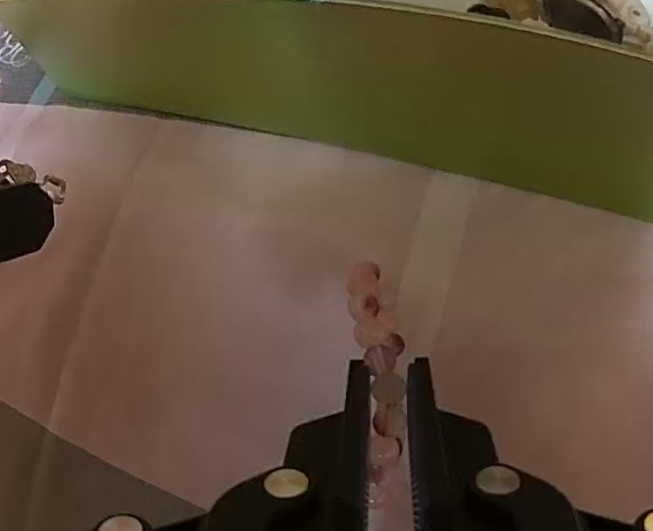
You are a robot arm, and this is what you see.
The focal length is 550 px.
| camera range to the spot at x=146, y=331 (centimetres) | 17.9 |
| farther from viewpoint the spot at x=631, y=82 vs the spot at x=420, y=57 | spot at x=420, y=57 |
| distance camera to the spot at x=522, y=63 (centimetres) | 11.4 |
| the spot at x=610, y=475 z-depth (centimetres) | 13.1 |
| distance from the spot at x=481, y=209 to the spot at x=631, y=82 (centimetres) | 7.2 |
